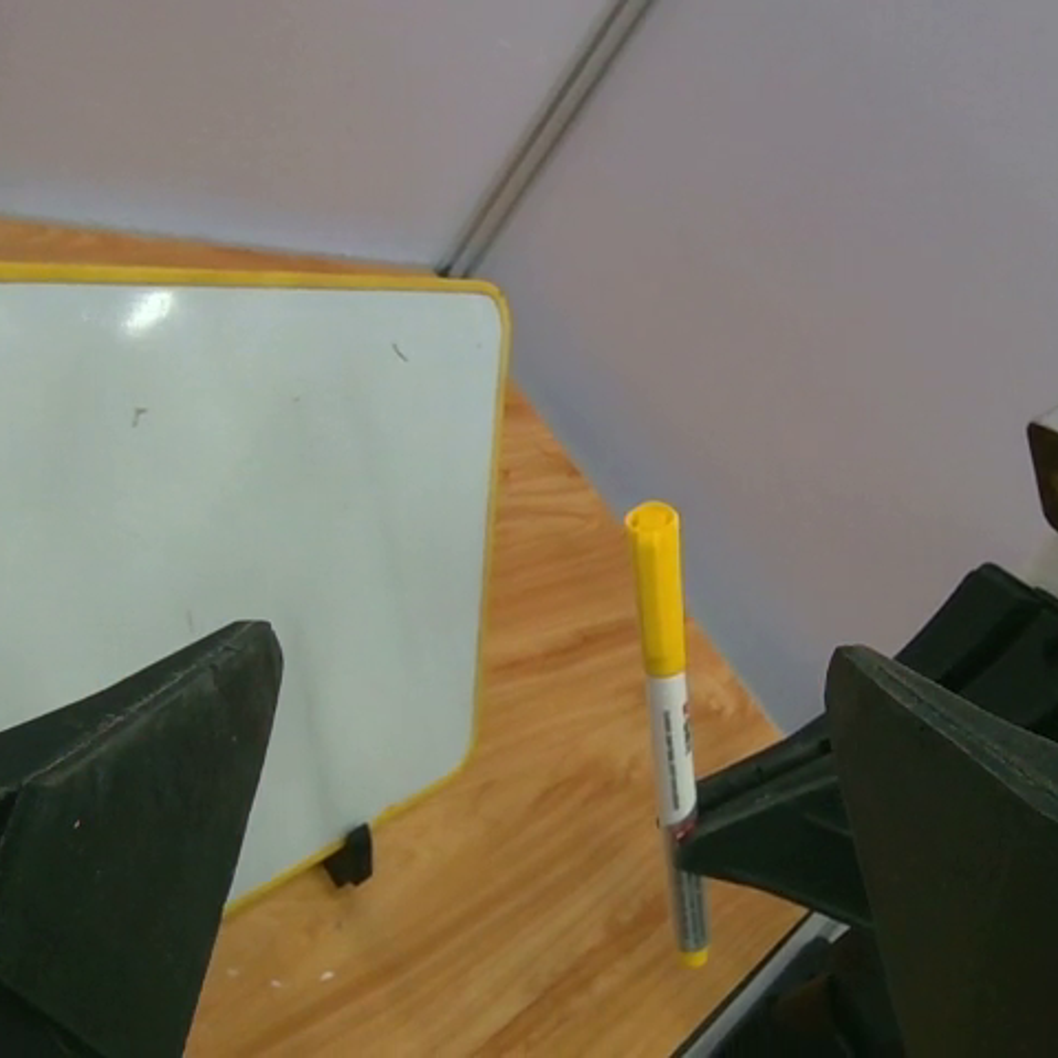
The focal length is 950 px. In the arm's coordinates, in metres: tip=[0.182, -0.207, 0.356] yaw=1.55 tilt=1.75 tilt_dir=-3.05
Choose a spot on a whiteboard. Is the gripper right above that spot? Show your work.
Whiteboard: at (1, 474)
Going straight down, the gripper lands: below the picture
Offset right in the picture: about -0.112 m
Offset up in the picture: about 0.135 m
Picture right, in the arm's axes = (cos(yaw), sin(yaw)) = (cos(1.55), sin(1.55)) = (0.021, 1.000)
Picture up, in the arm's axes = (-sin(yaw), cos(yaw)) = (-1.000, 0.021)
Move = offset right * picture right + offset up * picture up = -0.112 * (0.021, 1.000) + 0.135 * (-1.000, 0.021) = (-0.137, -0.109) m
Target = tip + move = (0.182, -0.207) + (-0.137, -0.109) = (0.045, -0.316) m
Length of the move = sqrt((-0.137)^2 + (-0.109)^2) = 0.175 m
Lined up (within 0.02 m)? 0.175 >= 0.02, so no
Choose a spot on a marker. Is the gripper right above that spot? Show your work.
Marker: at (649, 519)
Going straight down, the gripper lands: below the picture
Offset right in the picture: about 0.032 m
Offset up in the picture: about 0.068 m
Picture right, in the arm's axes = (cos(yaw), sin(yaw)) = (cos(1.55), sin(1.55)) = (0.021, 1.000)
Picture up, in the arm's axes = (-sin(yaw), cos(yaw)) = (-1.000, 0.021)
Move = offset right * picture right + offset up * picture up = 0.032 * (0.021, 1.000) + 0.068 * (-1.000, 0.021) = (-0.067, 0.033) m
Target = tip + move = (0.182, -0.207) + (-0.067, 0.033) = (0.115, -0.174) m
Length of the move = sqrt((-0.067)^2 + 0.033^2) = 0.075 m
Lined up (within 0.02 m)? 0.075 >= 0.02, so no
